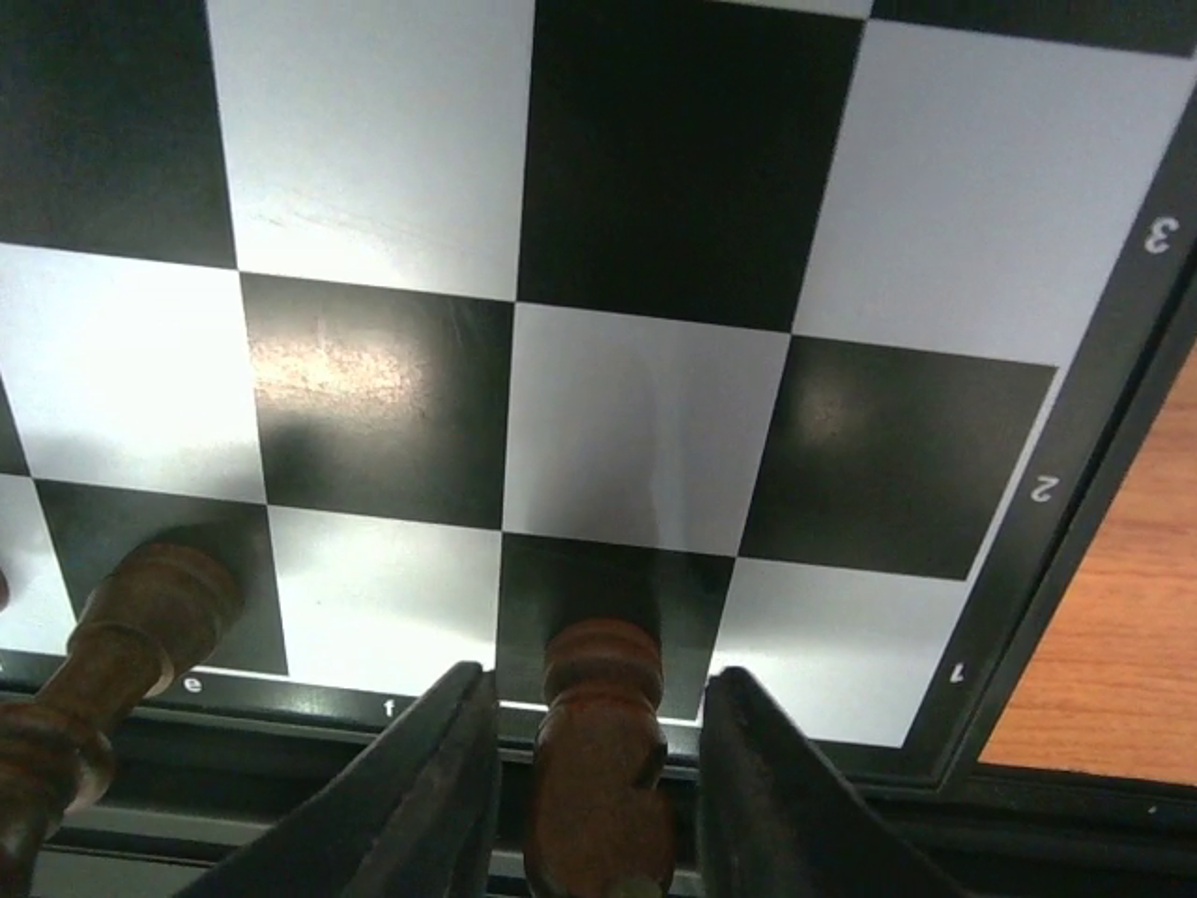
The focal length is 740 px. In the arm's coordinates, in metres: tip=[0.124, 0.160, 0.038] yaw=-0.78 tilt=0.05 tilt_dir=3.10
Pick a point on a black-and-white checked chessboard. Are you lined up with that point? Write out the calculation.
Black-and-white checked chessboard: pixel (509, 318)
Where the gripper would land: (607, 707)
Error right in the picture: about -0.012 m
Error up in the picture: about 0.047 m
Picture right, in the arm's axes = (cos(yaw), sin(yaw)) = (cos(-0.78), sin(-0.78)) = (0.711, -0.703)
Picture up, in the arm's axes = (-sin(yaw), cos(yaw)) = (0.703, 0.711)
Move = error right * picture right + error up * picture up = -0.012 * (0.711, -0.703) + 0.047 * (0.703, 0.711) = (0.025, 0.042) m
Target = tip + move = (0.124, 0.160) + (0.025, 0.042) = (0.149, 0.202) m
Length of the move = sqrt(0.025^2 + 0.042^2) = 0.049 m
Lined up (within 0.02 m)? 0.049 >= 0.02, so no
